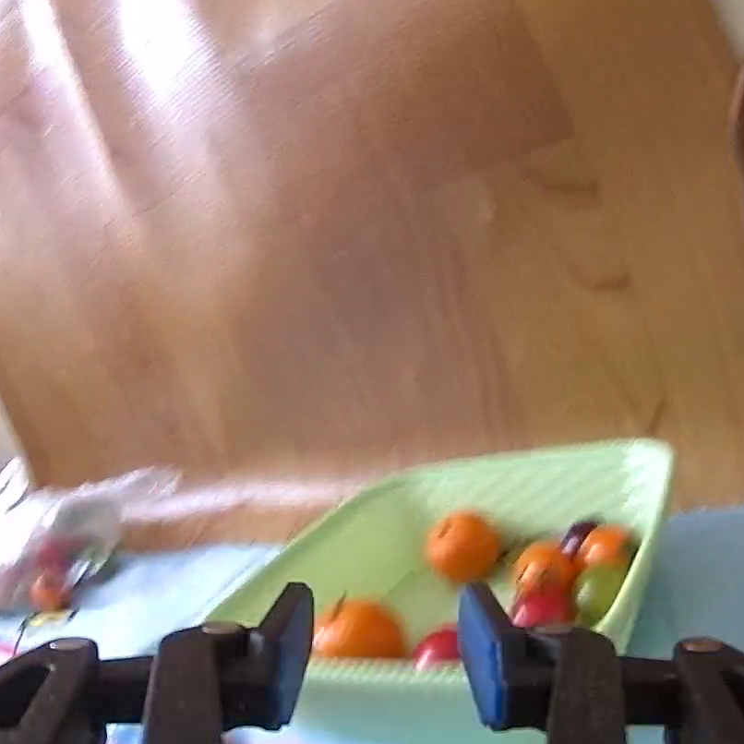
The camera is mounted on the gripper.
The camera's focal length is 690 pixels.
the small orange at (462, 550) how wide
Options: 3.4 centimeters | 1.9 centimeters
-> 3.4 centimeters
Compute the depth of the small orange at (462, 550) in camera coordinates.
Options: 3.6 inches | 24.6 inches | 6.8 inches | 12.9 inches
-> 12.9 inches
